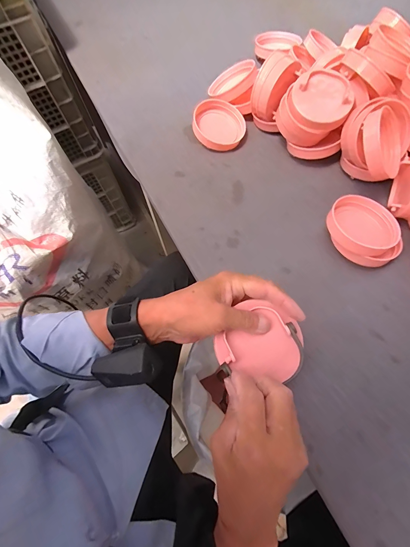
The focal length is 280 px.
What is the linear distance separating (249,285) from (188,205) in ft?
0.75

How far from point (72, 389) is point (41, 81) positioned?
69.7cm

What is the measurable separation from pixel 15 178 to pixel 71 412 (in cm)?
41.8

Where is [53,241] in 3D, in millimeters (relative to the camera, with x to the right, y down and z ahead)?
(-301, -64, 548)

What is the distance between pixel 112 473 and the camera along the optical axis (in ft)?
1.19

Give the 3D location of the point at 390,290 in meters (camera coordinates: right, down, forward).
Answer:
(0.272, 0.026, 0.404)

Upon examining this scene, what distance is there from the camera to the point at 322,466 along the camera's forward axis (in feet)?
1.05

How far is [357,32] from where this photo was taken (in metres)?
0.50

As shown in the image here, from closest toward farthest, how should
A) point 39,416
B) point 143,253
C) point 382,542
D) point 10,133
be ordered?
point 382,542, point 39,416, point 10,133, point 143,253

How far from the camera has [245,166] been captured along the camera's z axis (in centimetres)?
49.4

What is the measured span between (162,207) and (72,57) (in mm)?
484

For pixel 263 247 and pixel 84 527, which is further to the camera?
pixel 263 247

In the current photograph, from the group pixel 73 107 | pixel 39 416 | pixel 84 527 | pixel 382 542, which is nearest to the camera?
pixel 84 527

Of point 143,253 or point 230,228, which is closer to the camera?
point 230,228

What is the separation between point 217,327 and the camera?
0.27 meters

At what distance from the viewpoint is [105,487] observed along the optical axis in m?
0.35

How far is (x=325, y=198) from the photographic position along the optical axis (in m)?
0.46

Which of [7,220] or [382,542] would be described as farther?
[7,220]

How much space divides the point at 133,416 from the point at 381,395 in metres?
0.35

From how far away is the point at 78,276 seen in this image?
62.2 cm

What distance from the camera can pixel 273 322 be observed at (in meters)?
0.30

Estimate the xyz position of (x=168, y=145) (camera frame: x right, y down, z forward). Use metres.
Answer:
(-0.070, -0.246, 0.528)

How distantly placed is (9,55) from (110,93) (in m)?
0.24
